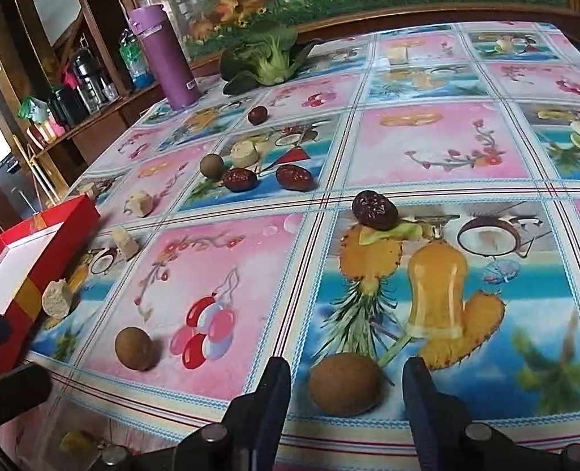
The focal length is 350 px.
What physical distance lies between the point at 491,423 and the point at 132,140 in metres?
0.616

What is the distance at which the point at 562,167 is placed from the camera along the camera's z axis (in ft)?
0.572

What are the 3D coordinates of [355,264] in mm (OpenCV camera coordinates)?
(33, 14, 172)

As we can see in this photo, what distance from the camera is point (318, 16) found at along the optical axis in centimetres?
118.9

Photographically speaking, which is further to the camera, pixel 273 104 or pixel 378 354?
pixel 273 104

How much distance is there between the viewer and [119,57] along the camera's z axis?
1387 mm

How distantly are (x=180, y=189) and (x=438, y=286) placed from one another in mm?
251

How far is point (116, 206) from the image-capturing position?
357mm

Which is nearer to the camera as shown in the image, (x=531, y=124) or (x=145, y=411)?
(x=145, y=411)

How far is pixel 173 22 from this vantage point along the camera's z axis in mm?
1318

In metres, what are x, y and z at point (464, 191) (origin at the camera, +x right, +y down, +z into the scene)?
(0.102, -0.028, 0.186)

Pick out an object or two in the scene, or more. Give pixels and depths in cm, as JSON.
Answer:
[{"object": "bench", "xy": [463, 158], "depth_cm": 21.2}]

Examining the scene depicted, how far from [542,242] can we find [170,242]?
240mm

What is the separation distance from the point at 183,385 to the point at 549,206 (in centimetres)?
21.5

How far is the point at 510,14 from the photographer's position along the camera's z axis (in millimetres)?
898

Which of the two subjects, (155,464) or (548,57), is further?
(548,57)

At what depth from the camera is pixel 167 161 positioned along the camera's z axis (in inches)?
15.28

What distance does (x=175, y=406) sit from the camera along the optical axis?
0.466 ft
